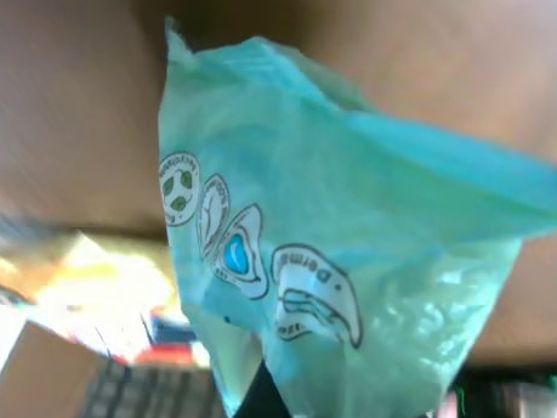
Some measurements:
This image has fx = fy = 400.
Question: How much farther away does point (38, 377) sit than point (460, 400)?
(a) 43 centimetres
(b) 20 centimetres
Answer: (a)

Question: Need depth of the teal packet at (344, 274) from the camera.
(a) 3 centimetres
(b) 6 centimetres
(c) 2 centimetres
(d) 4 centimetres
Answer: (b)

Question: distance from camera to point (467, 83)?
(a) 2 centimetres
(b) 4 centimetres
(c) 8 centimetres
Answer: (c)

